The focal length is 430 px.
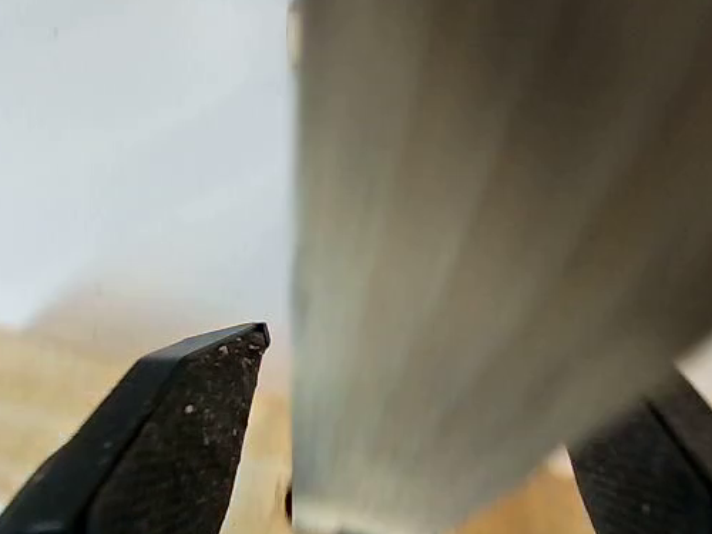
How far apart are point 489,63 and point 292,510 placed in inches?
3.95

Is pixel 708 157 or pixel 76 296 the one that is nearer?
pixel 708 157

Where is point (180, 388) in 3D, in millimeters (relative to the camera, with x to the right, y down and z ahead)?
(-27, 19, 67)

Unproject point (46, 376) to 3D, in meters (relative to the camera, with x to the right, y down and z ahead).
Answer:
(-0.091, 0.033, 0.132)

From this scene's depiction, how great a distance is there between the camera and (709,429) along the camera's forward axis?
2.16 inches

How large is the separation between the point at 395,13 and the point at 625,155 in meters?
0.029

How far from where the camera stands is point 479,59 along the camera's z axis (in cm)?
4.6

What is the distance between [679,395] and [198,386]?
76 millimetres

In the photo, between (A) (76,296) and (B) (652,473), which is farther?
(A) (76,296)

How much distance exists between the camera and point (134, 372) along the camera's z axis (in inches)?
2.71

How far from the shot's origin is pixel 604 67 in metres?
0.043

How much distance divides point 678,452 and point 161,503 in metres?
0.072

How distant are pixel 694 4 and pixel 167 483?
0.275ft

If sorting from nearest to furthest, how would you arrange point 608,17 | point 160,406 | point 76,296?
point 608,17, point 160,406, point 76,296

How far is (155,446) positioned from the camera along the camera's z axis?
61mm

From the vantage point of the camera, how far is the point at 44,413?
0.124 metres

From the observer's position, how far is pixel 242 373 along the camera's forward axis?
0.087 meters

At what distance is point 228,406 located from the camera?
0.266 ft

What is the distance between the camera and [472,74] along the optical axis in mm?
47

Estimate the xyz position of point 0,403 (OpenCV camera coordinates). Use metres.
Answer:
(-0.100, 0.039, 0.126)

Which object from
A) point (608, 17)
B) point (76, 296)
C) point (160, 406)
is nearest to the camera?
point (608, 17)

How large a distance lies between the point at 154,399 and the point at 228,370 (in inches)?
0.79

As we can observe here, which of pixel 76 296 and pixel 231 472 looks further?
pixel 76 296
